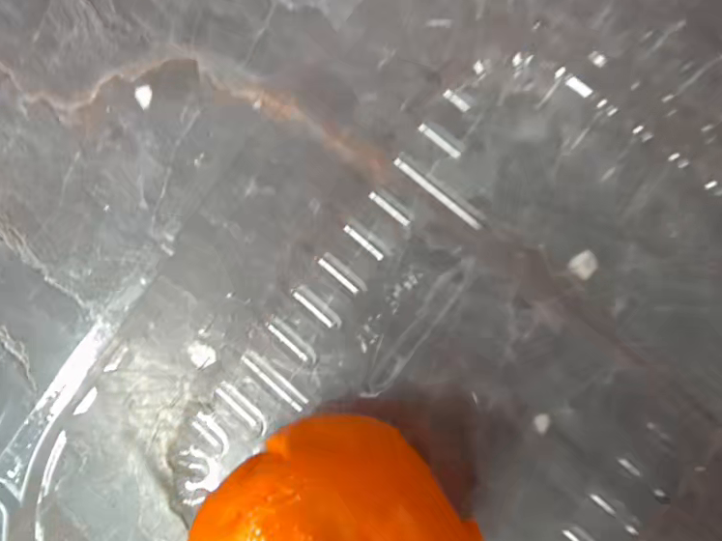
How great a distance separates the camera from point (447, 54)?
7.80 inches

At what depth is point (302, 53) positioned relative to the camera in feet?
0.666

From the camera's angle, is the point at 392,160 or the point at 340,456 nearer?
the point at 340,456

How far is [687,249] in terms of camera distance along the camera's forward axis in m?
0.188

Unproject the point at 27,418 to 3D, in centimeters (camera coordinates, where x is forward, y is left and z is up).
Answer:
(20.4, 10.8, -4.4)

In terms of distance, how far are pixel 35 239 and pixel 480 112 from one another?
148 millimetres

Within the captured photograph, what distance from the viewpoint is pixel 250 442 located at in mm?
197

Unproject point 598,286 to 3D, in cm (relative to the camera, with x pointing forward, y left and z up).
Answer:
(19.0, -6.7, -0.4)

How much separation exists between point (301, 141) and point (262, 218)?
0.025 meters

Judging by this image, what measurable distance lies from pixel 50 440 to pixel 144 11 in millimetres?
133

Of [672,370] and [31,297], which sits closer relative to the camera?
[672,370]

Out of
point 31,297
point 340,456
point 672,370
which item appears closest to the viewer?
point 340,456

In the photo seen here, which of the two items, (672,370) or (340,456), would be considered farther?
(672,370)

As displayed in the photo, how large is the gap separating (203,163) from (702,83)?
149 mm

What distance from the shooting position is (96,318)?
204 mm

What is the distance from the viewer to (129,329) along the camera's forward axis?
0.203 metres

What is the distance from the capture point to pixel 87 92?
0.210 meters

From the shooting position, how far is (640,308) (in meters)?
0.188

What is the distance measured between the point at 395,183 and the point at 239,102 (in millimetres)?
56

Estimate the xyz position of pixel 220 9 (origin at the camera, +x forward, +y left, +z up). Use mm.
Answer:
(207, 46, 79)

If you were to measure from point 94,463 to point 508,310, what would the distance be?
135 mm

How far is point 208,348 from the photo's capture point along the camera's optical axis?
20.0cm

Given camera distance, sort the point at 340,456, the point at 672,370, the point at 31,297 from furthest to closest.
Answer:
1. the point at 31,297
2. the point at 672,370
3. the point at 340,456
